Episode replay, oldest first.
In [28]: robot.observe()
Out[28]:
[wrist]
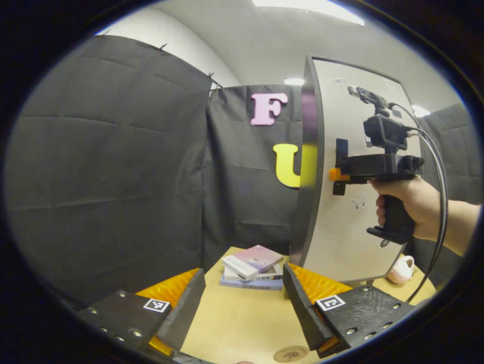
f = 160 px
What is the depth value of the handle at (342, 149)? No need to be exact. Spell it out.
thirteen inches

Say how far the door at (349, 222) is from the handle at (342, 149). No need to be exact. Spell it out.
nine inches

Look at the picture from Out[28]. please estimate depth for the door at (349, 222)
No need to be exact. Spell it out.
fifteen inches

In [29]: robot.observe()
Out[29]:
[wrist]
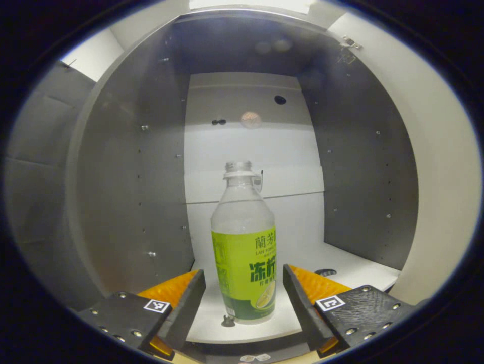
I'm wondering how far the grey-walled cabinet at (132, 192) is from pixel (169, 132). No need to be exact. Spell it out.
seven inches

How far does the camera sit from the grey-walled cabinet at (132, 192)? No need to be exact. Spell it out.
six inches

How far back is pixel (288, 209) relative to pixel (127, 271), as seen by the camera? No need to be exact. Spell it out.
twelve inches

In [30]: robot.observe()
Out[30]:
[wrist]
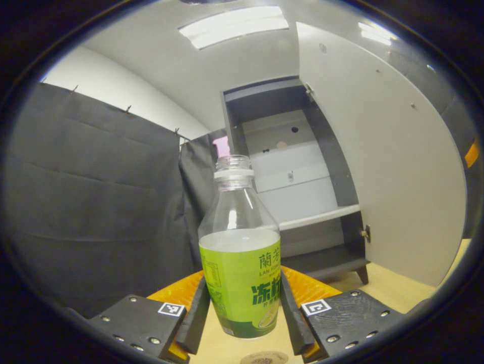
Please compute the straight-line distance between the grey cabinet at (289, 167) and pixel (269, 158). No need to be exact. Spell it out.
five inches

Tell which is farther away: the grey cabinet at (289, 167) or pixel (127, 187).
pixel (127, 187)

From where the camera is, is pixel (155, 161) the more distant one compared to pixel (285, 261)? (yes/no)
yes

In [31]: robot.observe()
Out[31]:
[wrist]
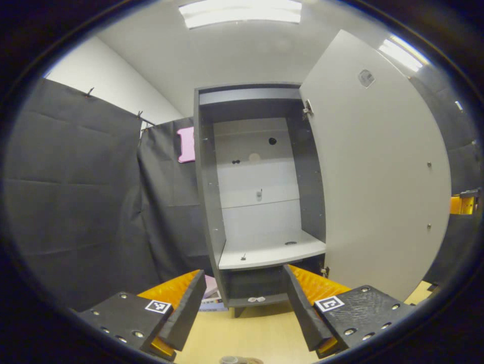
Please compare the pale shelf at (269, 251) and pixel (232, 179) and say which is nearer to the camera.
the pale shelf at (269, 251)

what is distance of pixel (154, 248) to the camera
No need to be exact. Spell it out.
forty-one inches

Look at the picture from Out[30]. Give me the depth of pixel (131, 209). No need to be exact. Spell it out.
thirty-five inches

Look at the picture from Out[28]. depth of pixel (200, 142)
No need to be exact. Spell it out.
forty-seven inches

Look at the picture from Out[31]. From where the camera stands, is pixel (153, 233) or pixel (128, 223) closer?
pixel (128, 223)

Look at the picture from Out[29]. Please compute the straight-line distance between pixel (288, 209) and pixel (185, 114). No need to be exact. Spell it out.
sixteen inches

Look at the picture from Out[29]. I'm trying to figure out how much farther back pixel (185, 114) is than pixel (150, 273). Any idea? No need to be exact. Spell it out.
ten inches

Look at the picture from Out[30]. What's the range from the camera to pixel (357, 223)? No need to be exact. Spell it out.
nineteen inches

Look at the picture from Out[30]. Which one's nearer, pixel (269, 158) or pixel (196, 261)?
pixel (269, 158)

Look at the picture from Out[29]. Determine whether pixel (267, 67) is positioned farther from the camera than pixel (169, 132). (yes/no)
yes

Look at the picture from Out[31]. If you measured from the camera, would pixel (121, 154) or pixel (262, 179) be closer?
pixel (262, 179)

